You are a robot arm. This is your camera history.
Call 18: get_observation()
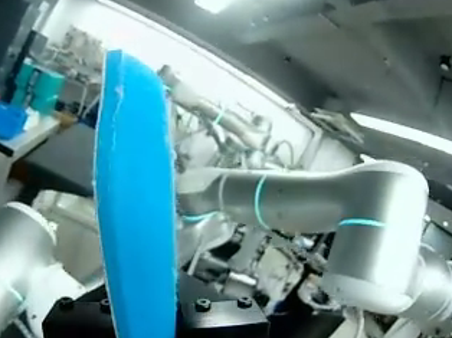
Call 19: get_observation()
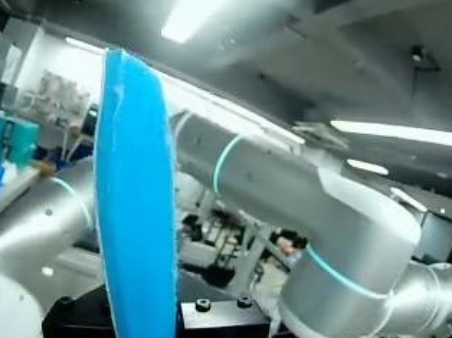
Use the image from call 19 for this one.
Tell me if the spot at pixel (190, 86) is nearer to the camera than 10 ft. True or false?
false
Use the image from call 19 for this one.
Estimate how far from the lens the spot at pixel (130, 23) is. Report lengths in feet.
13.8 ft
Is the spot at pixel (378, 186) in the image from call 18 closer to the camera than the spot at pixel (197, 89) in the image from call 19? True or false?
true
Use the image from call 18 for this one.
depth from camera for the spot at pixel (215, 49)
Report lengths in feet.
14.6 ft
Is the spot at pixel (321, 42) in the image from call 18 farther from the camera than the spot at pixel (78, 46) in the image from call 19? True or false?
false
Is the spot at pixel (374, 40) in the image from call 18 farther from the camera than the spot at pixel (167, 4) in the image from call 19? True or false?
false
